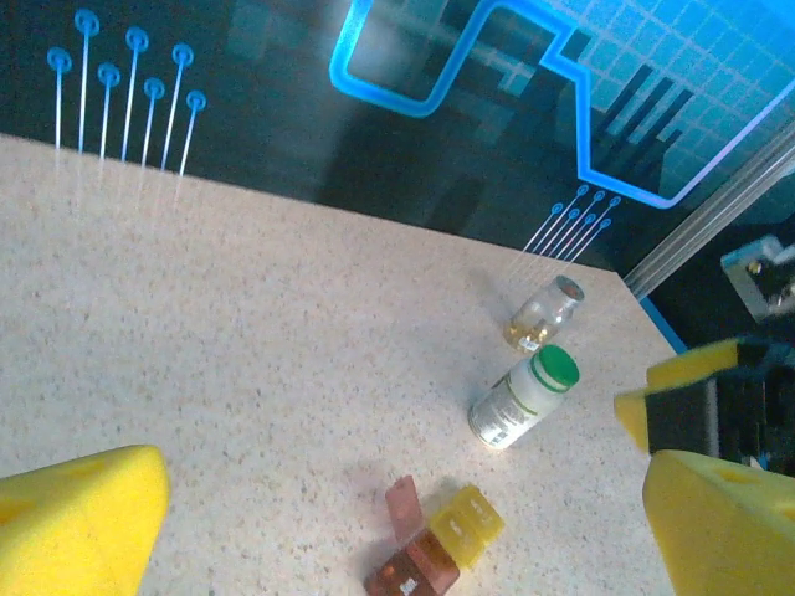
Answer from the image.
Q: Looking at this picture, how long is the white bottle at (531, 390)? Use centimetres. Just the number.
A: 11
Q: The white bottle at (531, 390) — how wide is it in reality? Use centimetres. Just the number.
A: 5
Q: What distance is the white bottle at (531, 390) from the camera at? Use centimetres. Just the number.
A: 40
